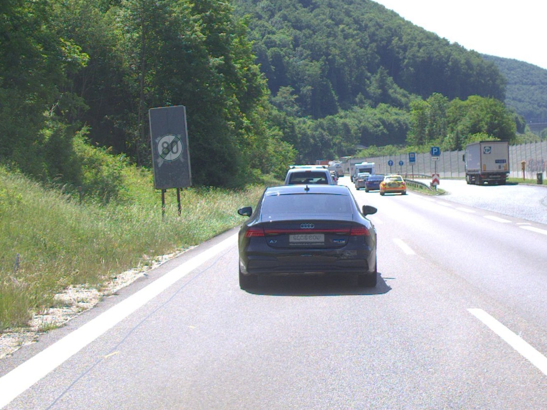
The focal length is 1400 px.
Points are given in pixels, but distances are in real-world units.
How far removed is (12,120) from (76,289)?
22.2 meters

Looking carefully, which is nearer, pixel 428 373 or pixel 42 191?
pixel 428 373

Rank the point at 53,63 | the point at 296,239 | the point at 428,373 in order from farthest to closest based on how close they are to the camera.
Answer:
the point at 53,63 → the point at 296,239 → the point at 428,373

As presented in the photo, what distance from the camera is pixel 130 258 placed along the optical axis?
27.4 m

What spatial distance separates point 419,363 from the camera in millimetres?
11632

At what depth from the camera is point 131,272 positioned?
934 inches

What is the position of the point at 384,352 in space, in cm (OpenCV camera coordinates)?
(97, 128, 1222)

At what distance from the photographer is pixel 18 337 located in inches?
555

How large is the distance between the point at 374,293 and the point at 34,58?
1143 inches

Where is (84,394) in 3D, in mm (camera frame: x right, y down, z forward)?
(-1344, 1343, 10013)

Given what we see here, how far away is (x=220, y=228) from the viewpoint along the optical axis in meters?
35.2

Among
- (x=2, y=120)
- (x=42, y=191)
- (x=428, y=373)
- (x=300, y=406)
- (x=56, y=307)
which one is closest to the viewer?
(x=300, y=406)

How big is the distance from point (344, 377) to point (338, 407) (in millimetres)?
1386

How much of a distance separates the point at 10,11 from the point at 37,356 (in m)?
34.2

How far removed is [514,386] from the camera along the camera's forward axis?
10314 millimetres

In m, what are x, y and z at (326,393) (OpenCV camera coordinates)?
(0.38, 1.34, 10.10)

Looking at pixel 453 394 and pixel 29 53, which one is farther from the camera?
pixel 29 53

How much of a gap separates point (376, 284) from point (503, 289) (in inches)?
72.8

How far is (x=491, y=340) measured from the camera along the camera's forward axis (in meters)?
13.2

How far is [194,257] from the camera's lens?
26.8 metres

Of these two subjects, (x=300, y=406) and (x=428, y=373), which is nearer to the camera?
(x=300, y=406)

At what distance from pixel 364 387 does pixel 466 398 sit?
0.84 metres

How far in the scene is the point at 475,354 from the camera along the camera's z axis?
12154 millimetres
